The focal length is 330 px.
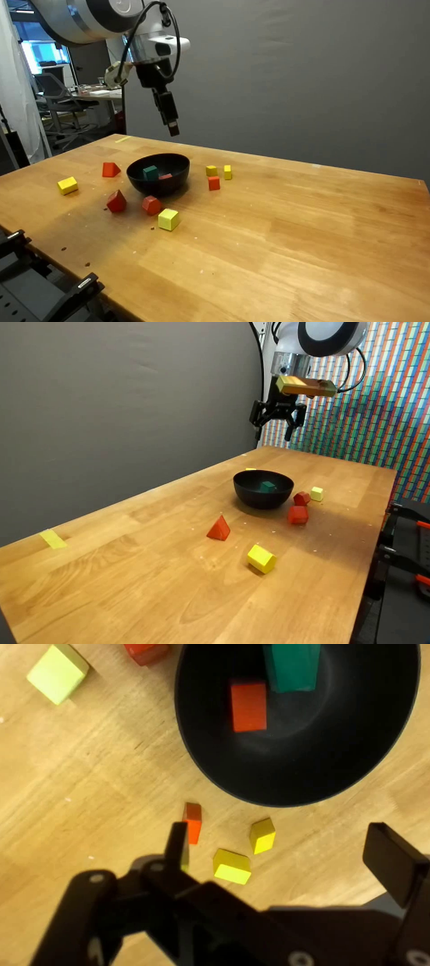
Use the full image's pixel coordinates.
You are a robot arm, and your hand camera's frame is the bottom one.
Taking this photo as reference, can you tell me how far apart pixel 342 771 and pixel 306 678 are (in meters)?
0.083

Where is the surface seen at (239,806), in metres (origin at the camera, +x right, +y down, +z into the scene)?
(0.026, 0.001, 0.343)

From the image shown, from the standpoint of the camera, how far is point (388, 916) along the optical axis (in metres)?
0.092

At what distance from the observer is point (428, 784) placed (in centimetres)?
34.3

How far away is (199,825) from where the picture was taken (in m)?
0.312

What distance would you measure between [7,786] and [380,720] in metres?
0.337

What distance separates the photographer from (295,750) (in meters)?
0.305

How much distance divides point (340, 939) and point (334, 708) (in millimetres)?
248

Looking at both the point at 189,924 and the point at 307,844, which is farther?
the point at 307,844

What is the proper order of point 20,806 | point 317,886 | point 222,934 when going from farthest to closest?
point 317,886, point 20,806, point 222,934

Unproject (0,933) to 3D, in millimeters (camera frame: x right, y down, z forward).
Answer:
(-265, 159, 411)

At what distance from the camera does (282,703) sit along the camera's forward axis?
0.948 ft

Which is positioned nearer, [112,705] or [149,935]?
[149,935]

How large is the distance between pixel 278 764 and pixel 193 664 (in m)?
0.120

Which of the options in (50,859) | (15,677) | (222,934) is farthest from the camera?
(50,859)

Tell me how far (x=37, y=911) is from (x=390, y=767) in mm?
428

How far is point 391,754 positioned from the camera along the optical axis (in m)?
0.324

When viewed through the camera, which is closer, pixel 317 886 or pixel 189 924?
pixel 189 924

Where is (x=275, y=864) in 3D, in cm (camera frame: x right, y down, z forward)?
(7.1, 7.0, 38.3)

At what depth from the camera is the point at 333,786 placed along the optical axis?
27.1 centimetres

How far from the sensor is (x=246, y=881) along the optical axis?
39.4 cm

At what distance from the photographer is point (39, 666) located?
0.791 feet

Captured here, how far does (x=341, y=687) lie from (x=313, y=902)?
0.267 meters
